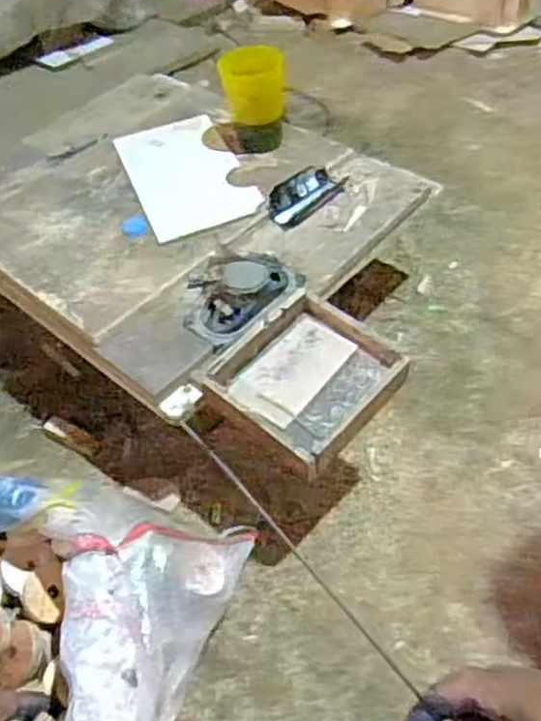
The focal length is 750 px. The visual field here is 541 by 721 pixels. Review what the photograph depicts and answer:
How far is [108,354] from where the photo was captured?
2.398 ft

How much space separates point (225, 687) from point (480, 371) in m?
0.463

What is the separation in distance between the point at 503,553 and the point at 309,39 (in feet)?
3.651

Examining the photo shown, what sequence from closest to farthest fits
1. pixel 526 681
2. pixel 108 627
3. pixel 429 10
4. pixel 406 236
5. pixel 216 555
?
pixel 526 681, pixel 108 627, pixel 216 555, pixel 406 236, pixel 429 10

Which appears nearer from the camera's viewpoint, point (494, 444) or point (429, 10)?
point (494, 444)

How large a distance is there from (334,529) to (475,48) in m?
1.003

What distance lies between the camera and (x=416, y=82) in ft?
4.509

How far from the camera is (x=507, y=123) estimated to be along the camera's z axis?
1309 millimetres

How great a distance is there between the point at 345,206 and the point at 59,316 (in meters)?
0.342

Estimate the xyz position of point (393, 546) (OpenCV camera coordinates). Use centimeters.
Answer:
(12.4, 18.6, 76.5)

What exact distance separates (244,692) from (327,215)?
0.496m

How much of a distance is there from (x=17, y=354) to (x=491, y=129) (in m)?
0.890

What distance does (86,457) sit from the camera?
0.877 metres

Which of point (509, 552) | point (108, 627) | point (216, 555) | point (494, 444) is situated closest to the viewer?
point (108, 627)

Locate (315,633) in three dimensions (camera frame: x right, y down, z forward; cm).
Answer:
(4.1, 25.1, 70.6)

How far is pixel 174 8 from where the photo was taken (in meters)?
1.635

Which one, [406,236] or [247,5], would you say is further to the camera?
[247,5]

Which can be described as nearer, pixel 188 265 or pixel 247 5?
pixel 188 265

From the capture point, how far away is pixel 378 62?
1399 mm

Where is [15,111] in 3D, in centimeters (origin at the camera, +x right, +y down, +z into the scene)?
(-49.6, -48.5, 143.5)

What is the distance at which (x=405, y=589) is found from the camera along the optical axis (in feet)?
2.393

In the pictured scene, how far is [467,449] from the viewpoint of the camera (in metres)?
0.843

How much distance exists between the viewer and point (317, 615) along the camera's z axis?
71.6 cm
